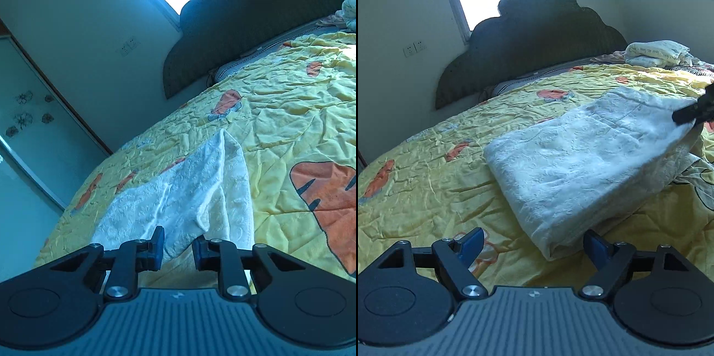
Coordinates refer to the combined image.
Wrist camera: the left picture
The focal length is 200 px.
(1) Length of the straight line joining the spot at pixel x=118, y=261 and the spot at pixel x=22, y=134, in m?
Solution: About 1.496 m
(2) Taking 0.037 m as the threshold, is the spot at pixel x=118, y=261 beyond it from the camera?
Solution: Yes
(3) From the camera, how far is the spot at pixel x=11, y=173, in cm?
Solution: About 95.2 cm
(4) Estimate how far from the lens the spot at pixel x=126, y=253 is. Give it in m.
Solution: About 0.080 m
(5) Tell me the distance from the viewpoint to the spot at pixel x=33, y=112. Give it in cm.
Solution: About 123.4 cm
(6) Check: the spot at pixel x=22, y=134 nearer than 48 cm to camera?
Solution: No
